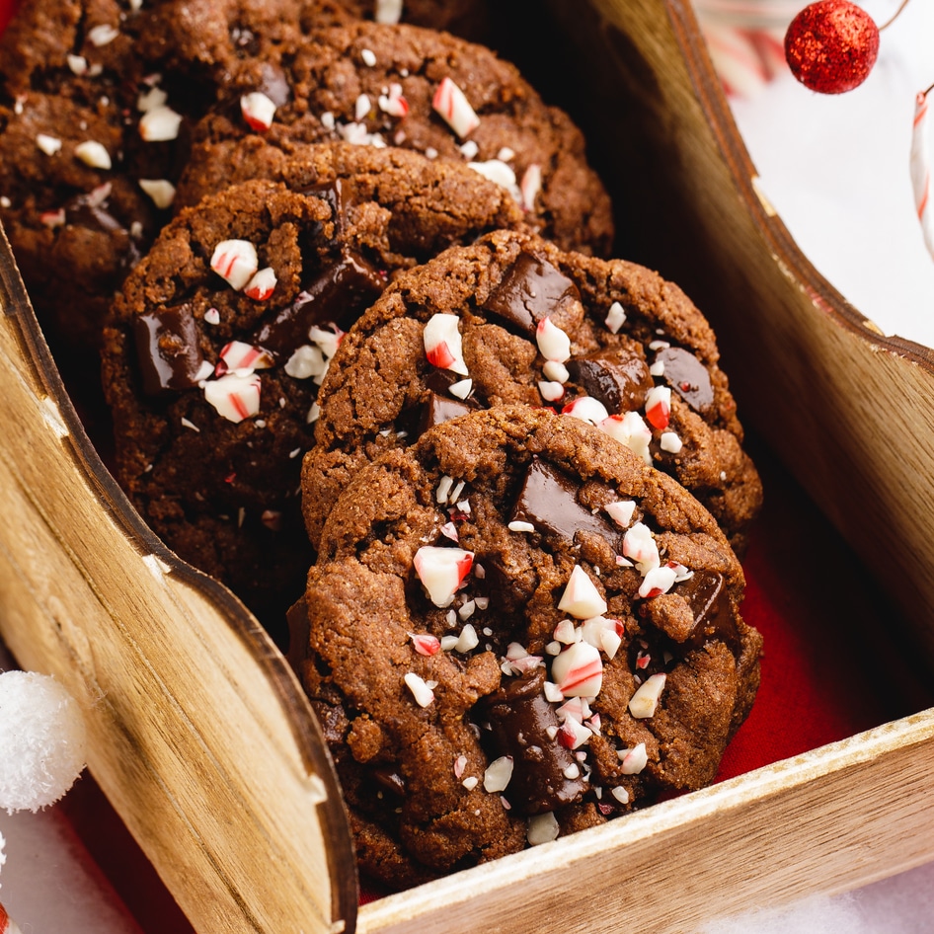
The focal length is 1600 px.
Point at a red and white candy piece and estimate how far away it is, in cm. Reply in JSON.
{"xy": [442, 572], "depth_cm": 26.7}
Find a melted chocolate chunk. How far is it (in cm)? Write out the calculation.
Position in the image: (531, 745)
Edges: (508, 677), (552, 810)
Apparent size = √((552 − 508)² + (810 − 677)²) = 140 px
Physical size ≈ 2.4 cm
Depth = focal length × physical size / apparent size = 1600 × 2.4 / 140 = 27.4 cm
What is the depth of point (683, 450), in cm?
30.0
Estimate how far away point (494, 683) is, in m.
0.269
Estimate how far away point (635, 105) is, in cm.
36.9
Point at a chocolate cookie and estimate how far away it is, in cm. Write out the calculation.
Position in the image: (518, 639)
Edges: (352, 820), (672, 481)
Apparent size = √((672 − 352)² + (820 − 481)²) = 466 px
Physical size ≈ 8.0 cm
Depth = focal length × physical size / apparent size = 1600 × 8.0 / 466 = 27.5 cm
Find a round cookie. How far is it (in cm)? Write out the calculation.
Position in the image: (260, 347)
Edges: (165, 540), (370, 149)
Apparent size = √((370 − 165)² + (540 − 149)²) = 441 px
Physical size ≈ 8.4 cm
Depth = focal length × physical size / apparent size = 1600 × 8.4 / 441 = 30.5 cm
